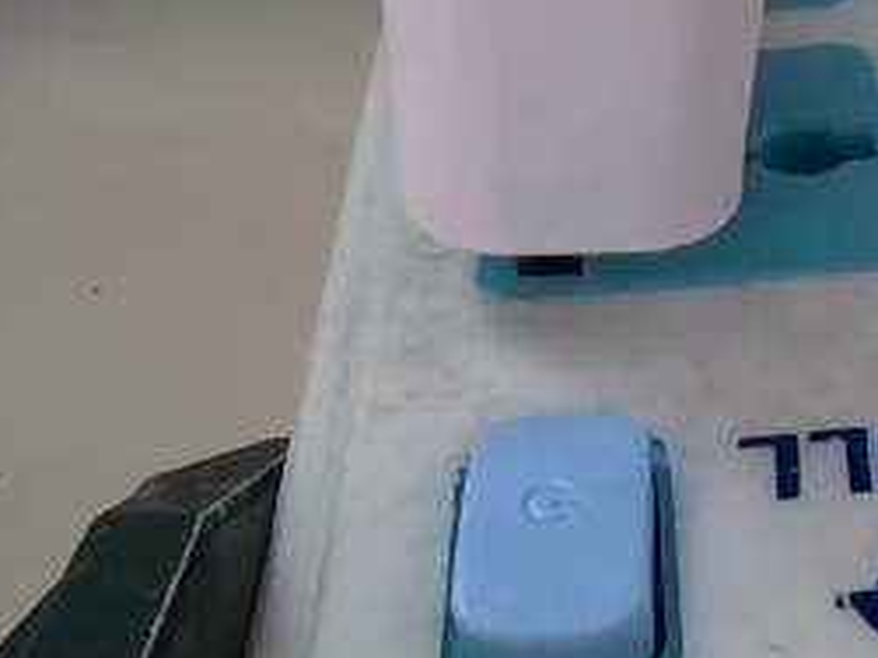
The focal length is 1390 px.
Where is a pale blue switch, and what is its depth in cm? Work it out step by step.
Position in the image: (554, 572)
Edge pixels: (452, 553), (655, 553)
Size in pixels = 655 - 452 = 203 px
Actual size ≈ 1.1 cm
Distance = focal length · actual size / size in pixels = 1390 · 1.1 / 203 = 7.5 cm
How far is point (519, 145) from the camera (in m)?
0.082
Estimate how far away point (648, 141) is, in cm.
8.3
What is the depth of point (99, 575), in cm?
7.4
